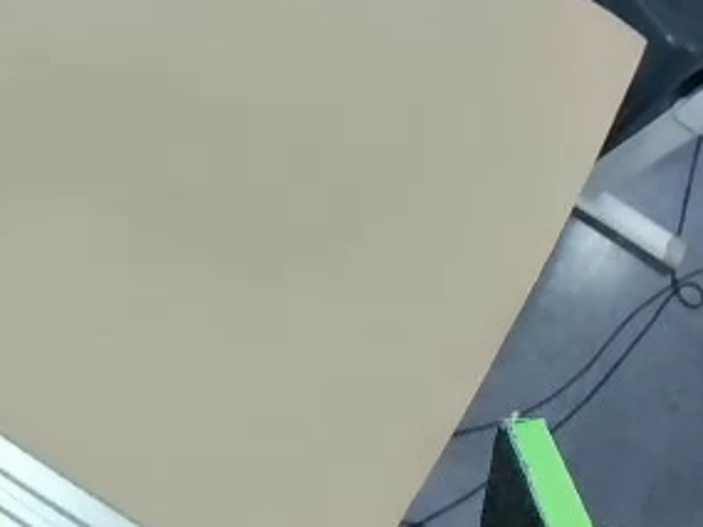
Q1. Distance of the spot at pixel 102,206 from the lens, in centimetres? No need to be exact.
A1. ~69 centimetres

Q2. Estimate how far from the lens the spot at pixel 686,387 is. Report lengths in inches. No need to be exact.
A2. ~68 inches

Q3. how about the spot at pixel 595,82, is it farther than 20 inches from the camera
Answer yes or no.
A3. yes

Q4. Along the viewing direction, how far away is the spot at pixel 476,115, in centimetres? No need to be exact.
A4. ~77 centimetres

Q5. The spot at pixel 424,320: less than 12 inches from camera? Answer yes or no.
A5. no

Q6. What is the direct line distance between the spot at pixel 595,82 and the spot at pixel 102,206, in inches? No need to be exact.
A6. ~18 inches

